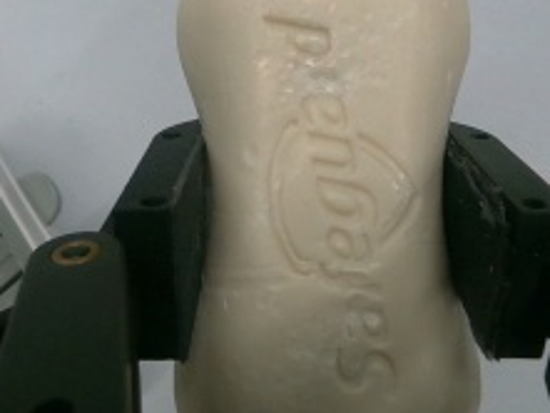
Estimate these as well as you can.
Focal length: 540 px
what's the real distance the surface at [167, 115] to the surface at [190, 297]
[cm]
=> 15.6 centimetres
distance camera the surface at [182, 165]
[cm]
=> 9.0 centimetres
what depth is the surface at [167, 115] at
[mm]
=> 231 millimetres
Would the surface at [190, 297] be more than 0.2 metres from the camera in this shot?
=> no
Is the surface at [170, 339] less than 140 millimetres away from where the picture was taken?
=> yes
